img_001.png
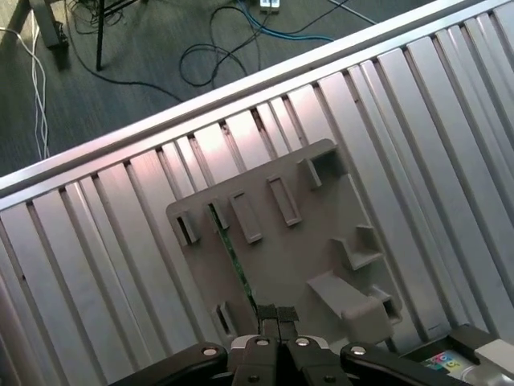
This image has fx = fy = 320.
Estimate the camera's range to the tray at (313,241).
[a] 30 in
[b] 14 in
b

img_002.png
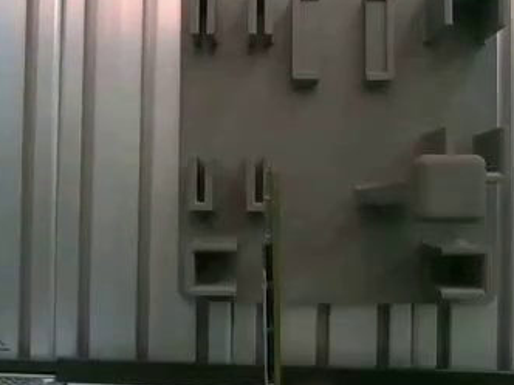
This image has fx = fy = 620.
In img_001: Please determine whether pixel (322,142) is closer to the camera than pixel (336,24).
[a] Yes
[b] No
a

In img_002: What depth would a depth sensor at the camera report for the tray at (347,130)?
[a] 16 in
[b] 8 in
a

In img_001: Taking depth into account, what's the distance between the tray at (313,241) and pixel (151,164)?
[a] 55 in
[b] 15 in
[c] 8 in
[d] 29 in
c

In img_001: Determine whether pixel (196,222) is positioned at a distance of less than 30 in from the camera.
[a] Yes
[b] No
a

